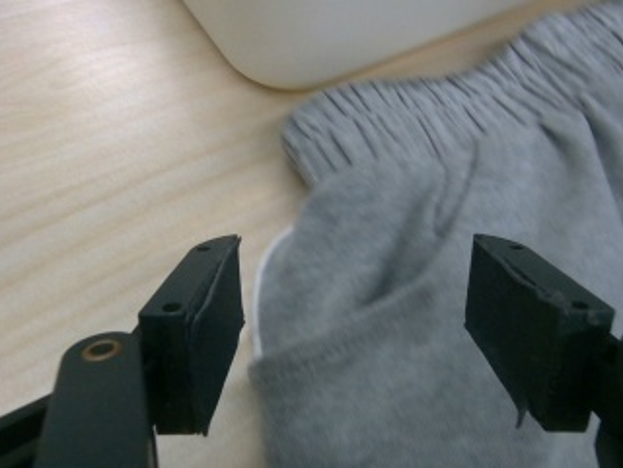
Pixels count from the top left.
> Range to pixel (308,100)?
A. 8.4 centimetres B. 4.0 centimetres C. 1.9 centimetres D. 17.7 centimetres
D
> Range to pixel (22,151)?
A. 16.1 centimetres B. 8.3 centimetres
A
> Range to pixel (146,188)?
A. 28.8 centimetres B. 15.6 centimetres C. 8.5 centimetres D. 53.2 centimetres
B
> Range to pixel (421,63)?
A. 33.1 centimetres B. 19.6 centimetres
B
